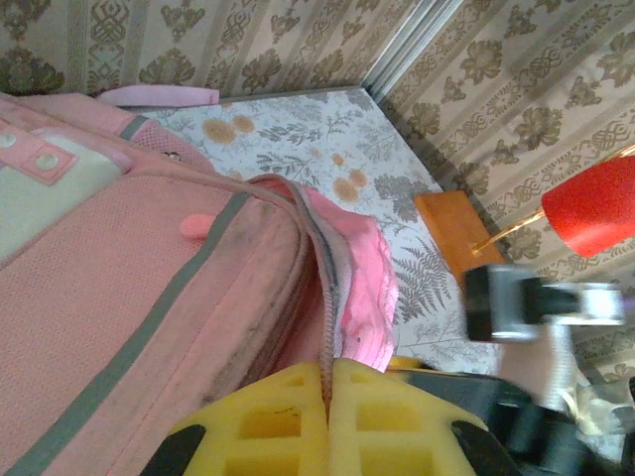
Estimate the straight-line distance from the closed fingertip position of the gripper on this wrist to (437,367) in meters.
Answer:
0.405

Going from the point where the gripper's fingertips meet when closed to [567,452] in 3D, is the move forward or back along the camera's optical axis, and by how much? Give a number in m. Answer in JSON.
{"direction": "forward", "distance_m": 0.050}

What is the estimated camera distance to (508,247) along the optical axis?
2.264ft

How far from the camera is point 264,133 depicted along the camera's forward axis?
0.507 metres

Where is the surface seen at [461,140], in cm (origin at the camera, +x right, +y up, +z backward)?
(25.2, 17.6, -68.8)

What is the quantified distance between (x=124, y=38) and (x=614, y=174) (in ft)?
1.580

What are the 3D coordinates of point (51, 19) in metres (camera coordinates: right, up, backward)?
(-0.220, 0.179, -0.313)

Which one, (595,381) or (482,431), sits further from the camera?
(595,381)

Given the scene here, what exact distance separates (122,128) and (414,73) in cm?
55.2

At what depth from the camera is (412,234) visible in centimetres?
55.9

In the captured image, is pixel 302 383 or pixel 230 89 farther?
pixel 230 89

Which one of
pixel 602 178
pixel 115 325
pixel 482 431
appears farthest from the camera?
pixel 602 178

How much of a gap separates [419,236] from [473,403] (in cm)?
43.5

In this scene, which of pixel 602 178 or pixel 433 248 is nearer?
pixel 602 178

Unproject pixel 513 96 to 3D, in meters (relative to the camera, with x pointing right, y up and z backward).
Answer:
(0.307, 0.226, -0.610)

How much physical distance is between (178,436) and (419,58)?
753mm

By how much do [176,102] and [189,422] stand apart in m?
0.458

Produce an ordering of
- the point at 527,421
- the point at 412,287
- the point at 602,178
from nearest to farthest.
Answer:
the point at 527,421 → the point at 602,178 → the point at 412,287

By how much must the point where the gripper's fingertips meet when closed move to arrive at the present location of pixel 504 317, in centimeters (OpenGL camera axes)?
(8.9, -0.5, -9.6)

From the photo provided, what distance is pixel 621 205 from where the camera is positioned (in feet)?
1.151

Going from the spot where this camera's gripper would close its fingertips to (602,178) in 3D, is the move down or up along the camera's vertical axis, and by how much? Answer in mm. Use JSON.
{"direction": "up", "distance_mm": 91}

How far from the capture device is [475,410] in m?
0.143

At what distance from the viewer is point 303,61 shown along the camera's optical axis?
22.57 inches

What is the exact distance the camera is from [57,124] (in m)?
0.286

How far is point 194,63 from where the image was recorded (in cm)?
44.7

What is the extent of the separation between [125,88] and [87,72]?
4.2 centimetres

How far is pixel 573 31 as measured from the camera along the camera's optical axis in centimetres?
53.2
